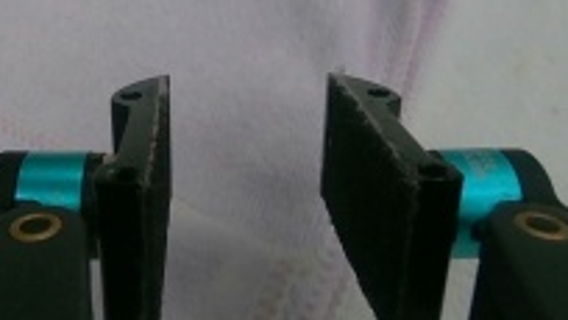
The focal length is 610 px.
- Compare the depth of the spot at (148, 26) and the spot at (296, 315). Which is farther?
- The spot at (148, 26).
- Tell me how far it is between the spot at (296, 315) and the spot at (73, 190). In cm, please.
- 6.9 centimetres.
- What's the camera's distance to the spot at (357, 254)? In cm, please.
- 9.3 centimetres.
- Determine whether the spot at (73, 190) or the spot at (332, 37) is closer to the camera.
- The spot at (73, 190).
